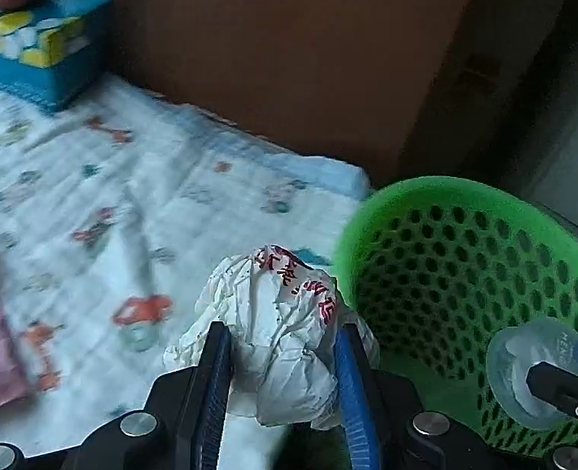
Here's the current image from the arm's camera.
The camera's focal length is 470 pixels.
Between point [104, 142] and point [472, 394], the greater distance from the camera belongs to point [472, 394].
The straight-line distance between point [472, 394] and point [104, 142] is 44.7 cm.
The range from the camera to point [253, 127] is 41.9 cm.
Measured from the camera, point [108, 165] is 36.5 cm away.
A straight line from point [108, 165] to point [539, 339] would be 33.7 cm long.
A string stretched from point [253, 127] to point [152, 210] would measure 13.2 cm.
Point [152, 210] appears at a camera distance of 34.0 cm.
